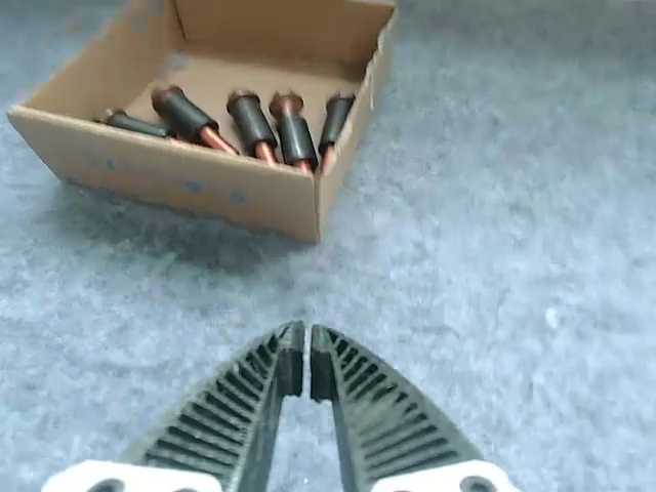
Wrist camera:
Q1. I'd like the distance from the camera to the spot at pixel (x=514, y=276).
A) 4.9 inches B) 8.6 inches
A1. B

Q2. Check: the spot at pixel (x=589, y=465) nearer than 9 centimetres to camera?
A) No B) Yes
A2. A

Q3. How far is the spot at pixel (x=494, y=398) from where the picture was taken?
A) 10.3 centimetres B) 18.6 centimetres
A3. B

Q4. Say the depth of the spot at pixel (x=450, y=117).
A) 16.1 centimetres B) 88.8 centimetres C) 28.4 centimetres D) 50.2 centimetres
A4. C

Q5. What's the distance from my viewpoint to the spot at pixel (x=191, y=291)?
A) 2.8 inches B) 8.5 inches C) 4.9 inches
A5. B

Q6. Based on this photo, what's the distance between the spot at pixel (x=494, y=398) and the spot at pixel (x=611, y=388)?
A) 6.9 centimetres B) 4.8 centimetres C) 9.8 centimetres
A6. B

